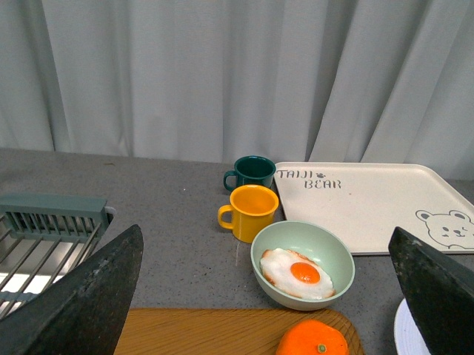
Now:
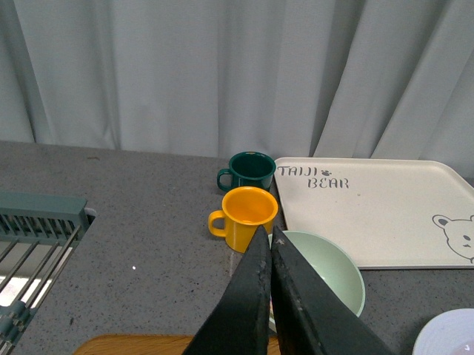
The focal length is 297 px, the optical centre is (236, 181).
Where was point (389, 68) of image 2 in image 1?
[373, 81]
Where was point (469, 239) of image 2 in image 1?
[447, 230]
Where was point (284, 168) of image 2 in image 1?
[282, 171]
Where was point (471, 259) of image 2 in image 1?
[449, 247]
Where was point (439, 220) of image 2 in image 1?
[421, 215]
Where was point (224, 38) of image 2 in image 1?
[228, 56]
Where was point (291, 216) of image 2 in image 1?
[290, 211]
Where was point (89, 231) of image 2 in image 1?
[111, 226]
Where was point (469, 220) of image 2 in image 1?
[448, 214]
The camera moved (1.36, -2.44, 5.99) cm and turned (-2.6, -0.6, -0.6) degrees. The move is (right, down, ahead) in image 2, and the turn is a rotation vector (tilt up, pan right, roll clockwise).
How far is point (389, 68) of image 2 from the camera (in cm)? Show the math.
Match in image 1: (373, 81)
Lens distortion: small
With the camera's turn undone = (373, 81) rotated by (2.6, 0.6, 0.6) degrees = (380, 67)
Shift in x = 380 − 389 = -9 px, too small to triangulate
Depth by eye ≈ 50.4 cm
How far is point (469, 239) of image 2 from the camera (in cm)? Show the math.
Match in image 1: (447, 230)
Lens distortion: small
With the camera's turn undone = (447, 230) rotated by (2.6, 0.6, 0.6) degrees = (450, 219)
Shift in y = 219 − 239 = -20 px
Pixels from centre = 219 − 181 = 38 px
Depth = (focal length × move down − pixels from centre × move ahead) / shift = (297 × (-2.44) − 38 × 5.99) / (-20) = (-724.68 − 227.62) / (-20) = -952.3 / (-20) = 47.6 cm
